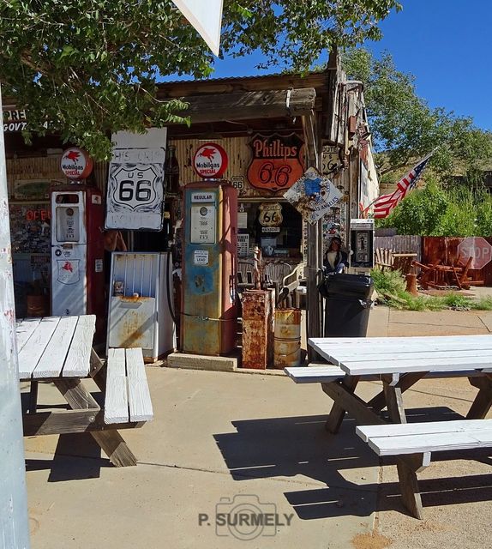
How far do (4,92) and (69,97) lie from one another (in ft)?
3.16

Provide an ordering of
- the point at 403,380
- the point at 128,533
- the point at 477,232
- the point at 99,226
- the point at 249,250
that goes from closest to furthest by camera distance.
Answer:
the point at 128,533 → the point at 403,380 → the point at 99,226 → the point at 249,250 → the point at 477,232

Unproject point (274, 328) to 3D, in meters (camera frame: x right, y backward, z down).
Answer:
(0.34, -6.32, 0.65)

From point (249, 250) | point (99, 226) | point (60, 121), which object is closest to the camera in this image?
point (60, 121)

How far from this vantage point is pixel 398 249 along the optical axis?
18703mm

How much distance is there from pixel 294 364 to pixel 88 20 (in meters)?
4.15

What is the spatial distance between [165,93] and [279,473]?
5.07 meters

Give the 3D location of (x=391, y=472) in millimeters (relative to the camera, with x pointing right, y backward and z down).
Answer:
(1018, -3725, 1384)

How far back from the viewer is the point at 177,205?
394 inches

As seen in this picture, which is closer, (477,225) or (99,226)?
(99,226)

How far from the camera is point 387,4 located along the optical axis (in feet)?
22.7

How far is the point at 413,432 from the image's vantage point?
3.11m

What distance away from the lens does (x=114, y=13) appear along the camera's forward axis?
4926 mm

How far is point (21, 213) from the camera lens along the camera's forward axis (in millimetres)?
10461

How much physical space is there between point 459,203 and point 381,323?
675 inches

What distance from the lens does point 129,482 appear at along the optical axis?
3.56 m

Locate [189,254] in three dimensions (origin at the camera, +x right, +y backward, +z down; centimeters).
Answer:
(-70, -654, -25)

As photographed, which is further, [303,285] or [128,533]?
[303,285]

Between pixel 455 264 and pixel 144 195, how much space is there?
40.8 feet

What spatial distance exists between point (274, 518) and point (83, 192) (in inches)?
204

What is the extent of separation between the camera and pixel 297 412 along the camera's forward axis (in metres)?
4.95

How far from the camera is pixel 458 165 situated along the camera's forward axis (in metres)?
32.4

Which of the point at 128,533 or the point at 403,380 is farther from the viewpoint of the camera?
the point at 403,380
